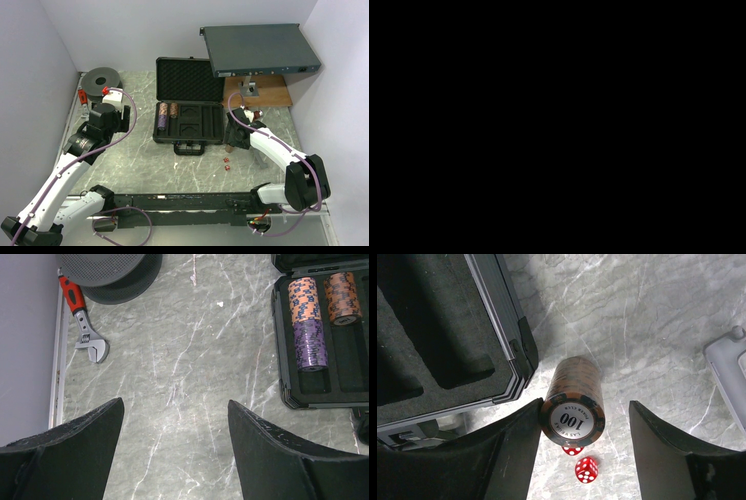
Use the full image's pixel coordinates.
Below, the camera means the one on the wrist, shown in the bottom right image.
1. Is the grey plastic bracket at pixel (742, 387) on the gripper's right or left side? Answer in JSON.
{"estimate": "right"}
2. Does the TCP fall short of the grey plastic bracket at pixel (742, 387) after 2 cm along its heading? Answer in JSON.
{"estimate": true}
